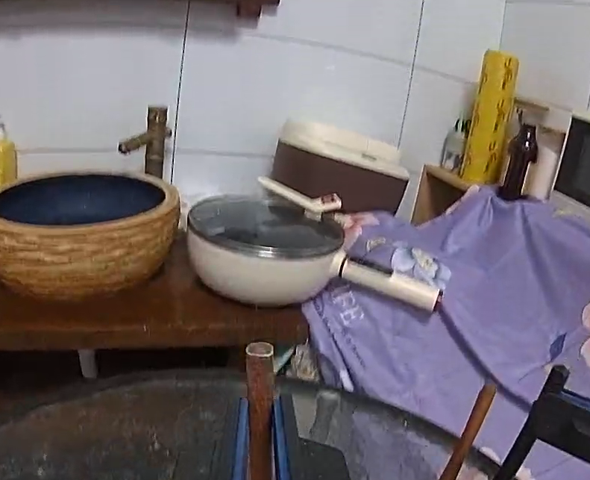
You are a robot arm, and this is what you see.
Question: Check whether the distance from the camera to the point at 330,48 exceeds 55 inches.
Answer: No.

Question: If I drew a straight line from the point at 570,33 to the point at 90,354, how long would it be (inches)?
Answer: Looks like 55.9 inches.

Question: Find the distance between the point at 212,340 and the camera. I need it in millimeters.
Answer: 710 millimeters.

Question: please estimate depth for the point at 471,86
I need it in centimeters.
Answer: Depth: 123.8 centimeters.

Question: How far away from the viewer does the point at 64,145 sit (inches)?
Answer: 37.5 inches.

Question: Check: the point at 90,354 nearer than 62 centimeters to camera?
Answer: No.

